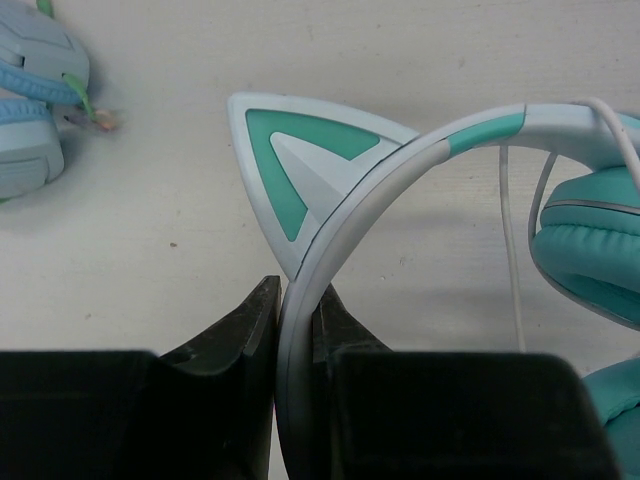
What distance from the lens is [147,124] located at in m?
0.35

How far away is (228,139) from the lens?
33.5cm

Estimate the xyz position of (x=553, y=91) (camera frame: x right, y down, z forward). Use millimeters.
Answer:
(167, -106, 270)

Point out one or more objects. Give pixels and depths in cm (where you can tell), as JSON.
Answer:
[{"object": "thin white cable", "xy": [510, 241]}, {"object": "pale headband", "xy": [400, 161], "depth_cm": 10.8}, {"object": "teal ear cup", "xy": [590, 251], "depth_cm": 12.0}]

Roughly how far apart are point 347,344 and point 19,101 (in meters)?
0.34

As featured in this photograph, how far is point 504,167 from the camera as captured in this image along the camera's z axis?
27.6cm

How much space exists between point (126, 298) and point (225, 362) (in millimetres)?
334

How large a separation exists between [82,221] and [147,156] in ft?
0.31

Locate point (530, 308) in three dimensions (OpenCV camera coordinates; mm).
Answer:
(155, 46, 276)

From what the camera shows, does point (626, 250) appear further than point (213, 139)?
No

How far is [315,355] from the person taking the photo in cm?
7.9

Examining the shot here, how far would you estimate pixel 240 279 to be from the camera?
334 mm

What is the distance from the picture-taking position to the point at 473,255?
286 millimetres

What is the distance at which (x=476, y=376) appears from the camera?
33 mm

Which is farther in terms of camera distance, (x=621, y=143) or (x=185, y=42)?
(x=185, y=42)

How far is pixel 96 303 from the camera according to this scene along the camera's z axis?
0.37m

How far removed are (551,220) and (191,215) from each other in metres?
0.28

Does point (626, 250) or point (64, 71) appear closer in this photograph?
point (626, 250)
